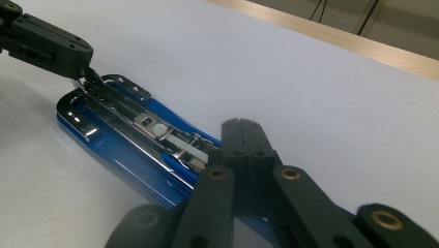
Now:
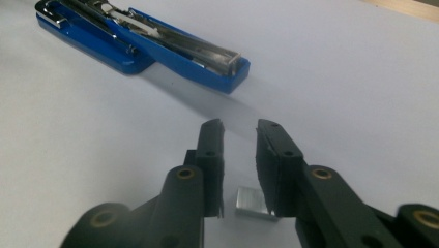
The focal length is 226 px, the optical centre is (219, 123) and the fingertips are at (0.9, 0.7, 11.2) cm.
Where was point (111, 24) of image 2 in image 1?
[169, 160]
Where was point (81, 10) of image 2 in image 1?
[122, 126]
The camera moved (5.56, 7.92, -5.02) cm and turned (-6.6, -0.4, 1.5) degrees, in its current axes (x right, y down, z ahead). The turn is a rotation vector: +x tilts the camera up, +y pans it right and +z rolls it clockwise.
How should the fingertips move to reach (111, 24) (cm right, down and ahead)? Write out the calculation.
In image 1: (169, 160)
Lens distortion: small
With the camera's turn undone = (169, 160) rotated by (6.6, 0.4, -1.5) degrees = (172, 135)
Shift in y = 135 - 24 = 111 px
Pixels from centre = 135 - 123 = 12 px
Depth = (focal length × move down - pixels from centre × move ahead) / shift = (226 × 7.92 - 12 × (-5.02)) / 111 = (1789.92 - (-60.24)) / 111 = 1850.16 / 111 = 16.7 cm
Right of the camera = (x - centre x) × depth / focal length = (111 - 219) × 16.7 / 226 = -8.0 cm
Down from the camera = (y - centre y) × depth / focal length = (24 - 123) × 16.7 / 226 = -7.3 cm
Offset = (right, down, depth) - fingertips = (-8.0, -7.3, 16.7) - (0.9, 0.7, 11.2) = (-8.9, -8.0, 5.5) cm
Is that point where the fingertips would close? no
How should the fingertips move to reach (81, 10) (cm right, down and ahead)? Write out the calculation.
In image 1: (122, 126)
Lens distortion: small
With the camera's turn undone = (122, 126) rotated by (6.6, 0.4, -1.5) degrees = (123, 102)
Shift in y = 102 - 10 = 92 px
Pixels from centre = 102 - 123 = -21 px
Depth = (focal length × move down - pixels from centre × move ahead) / shift = (226 × 7.92 - (-21) × (-5.02)) / 92 = (1789.92 - 105.42) / 92 = 1684.5 / 92 = 18.3 cm
Right of the camera ≈ -11.3 cm
Down from the camera ≈ -9.3 cm
Offset = (right, down, depth) - fingertips = (-11.3, -9.3, 18.3) - (0.9, 0.7, 11.2) = (-12.2, -10.0, 7.1) cm
Is that point where the fingertips would close? no
